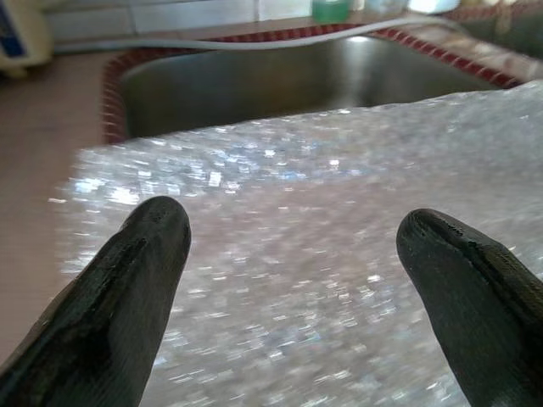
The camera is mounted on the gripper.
lens-to-pixel (35, 270) distance: 18.3 cm
pixel (255, 284) vs pixel (439, 40) nearer camera: pixel (255, 284)
pixel (3, 197) vs pixel (324, 267) closest: pixel (324, 267)
